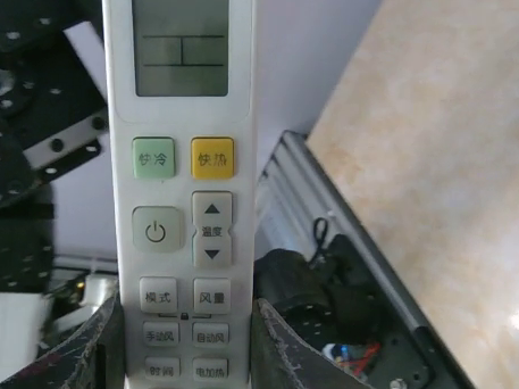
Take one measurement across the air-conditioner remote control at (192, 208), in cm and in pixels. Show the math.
Actual size: about 3.3 cm
Edges: (115, 208), (253, 208)
Apparent size = 253 - 115 = 138 px
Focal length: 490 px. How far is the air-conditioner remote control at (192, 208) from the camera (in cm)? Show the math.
Depth = focal length * actual size / apparent size = 490 * 3.3 / 138 = 11.7 cm
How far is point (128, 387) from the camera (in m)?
0.135
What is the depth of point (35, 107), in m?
0.205
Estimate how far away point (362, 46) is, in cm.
58.3
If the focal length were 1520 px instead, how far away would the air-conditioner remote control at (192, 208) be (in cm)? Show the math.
Depth = focal length * actual size / apparent size = 1520 * 3.3 / 138 = 36.3 cm
